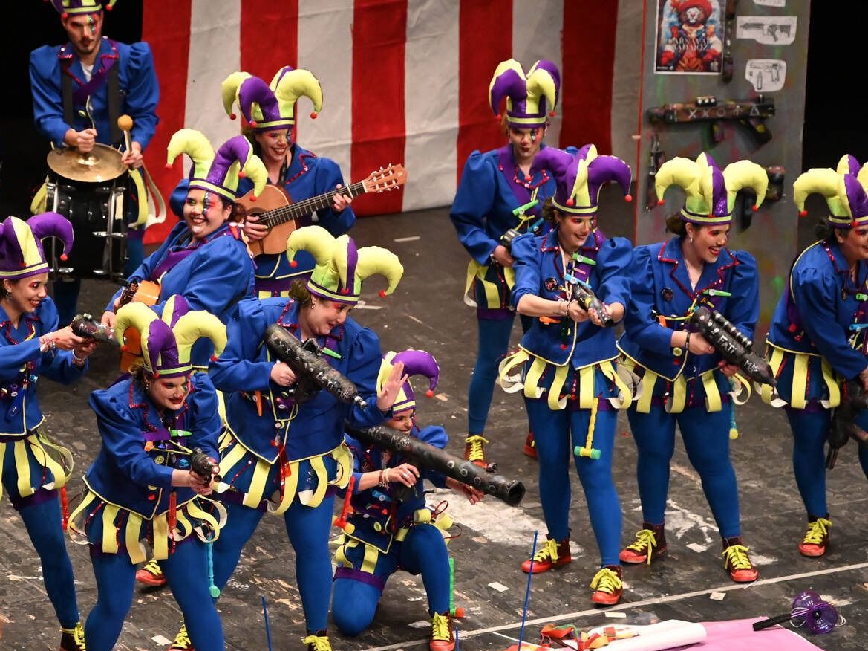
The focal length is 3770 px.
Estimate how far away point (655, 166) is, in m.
18.609
